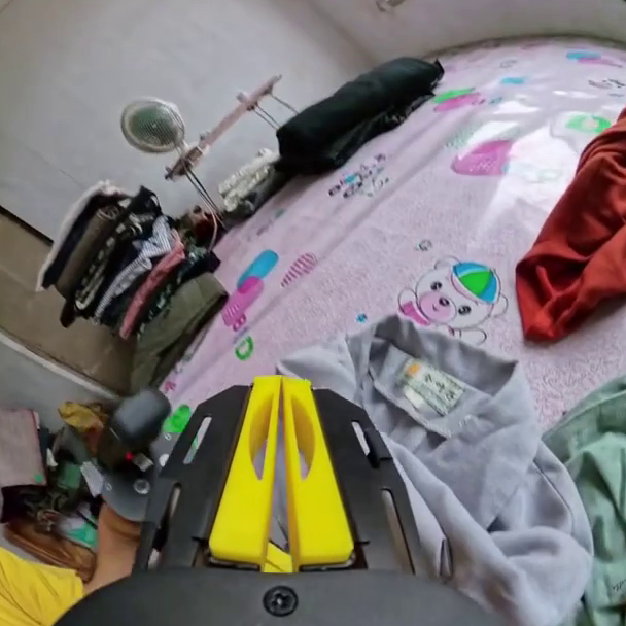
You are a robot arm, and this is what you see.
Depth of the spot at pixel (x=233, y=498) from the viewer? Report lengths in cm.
That's 5.9 centimetres.
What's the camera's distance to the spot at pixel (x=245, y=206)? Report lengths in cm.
The spot at pixel (x=245, y=206) sits about 99.6 centimetres away.
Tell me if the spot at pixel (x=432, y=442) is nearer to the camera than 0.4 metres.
yes
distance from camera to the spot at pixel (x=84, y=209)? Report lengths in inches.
About 25.0 inches from the camera.
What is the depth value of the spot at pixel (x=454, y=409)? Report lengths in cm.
Its depth is about 19.3 centimetres.
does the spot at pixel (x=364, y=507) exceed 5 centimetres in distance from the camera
yes
